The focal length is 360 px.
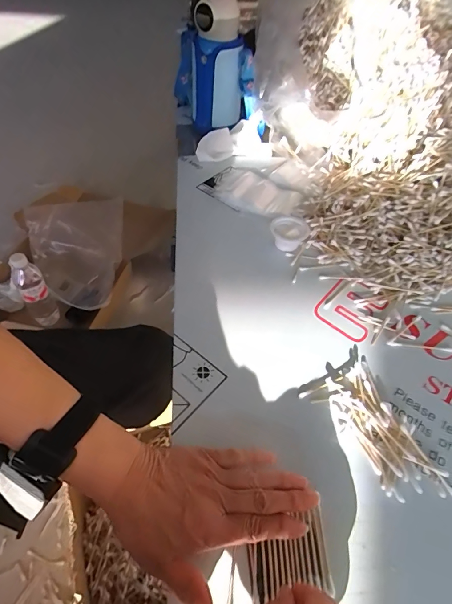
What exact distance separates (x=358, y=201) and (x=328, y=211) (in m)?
0.046

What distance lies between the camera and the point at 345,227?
0.518m

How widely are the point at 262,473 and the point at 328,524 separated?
75 millimetres

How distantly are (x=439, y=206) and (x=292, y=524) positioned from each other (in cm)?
44.4

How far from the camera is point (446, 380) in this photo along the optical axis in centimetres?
40.2

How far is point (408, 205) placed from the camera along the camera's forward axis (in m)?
0.507

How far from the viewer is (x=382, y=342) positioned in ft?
1.399

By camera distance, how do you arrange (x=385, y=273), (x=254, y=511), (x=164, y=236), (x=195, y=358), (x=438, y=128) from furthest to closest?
1. (x=164, y=236)
2. (x=438, y=128)
3. (x=385, y=273)
4. (x=195, y=358)
5. (x=254, y=511)

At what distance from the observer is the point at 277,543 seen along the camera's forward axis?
0.967 ft

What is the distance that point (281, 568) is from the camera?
0.946 ft

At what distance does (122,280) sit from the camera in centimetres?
98.3

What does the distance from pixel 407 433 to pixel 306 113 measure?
0.512 meters

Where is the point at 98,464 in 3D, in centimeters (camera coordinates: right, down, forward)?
(-9.7, 12.4, 27.3)

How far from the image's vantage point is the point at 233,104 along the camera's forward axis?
2.235ft

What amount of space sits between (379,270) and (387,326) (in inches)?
3.34

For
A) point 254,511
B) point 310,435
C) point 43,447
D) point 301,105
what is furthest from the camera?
point 301,105

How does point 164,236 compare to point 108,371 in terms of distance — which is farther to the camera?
point 164,236

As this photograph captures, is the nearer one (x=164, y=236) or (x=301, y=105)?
(x=301, y=105)

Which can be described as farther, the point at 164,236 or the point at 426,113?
the point at 164,236

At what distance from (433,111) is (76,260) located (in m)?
0.889

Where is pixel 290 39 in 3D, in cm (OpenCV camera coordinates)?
(10.5, -42.6, 57.7)

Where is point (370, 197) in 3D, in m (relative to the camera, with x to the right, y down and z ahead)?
(0.215, -0.155, 0.529)

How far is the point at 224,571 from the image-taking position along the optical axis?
0.290m
